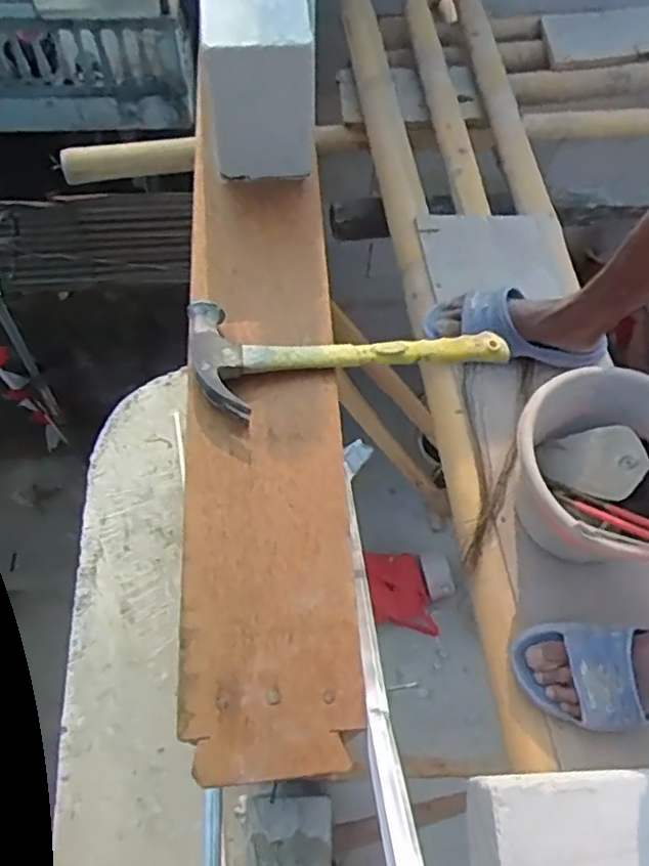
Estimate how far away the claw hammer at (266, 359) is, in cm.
60.1
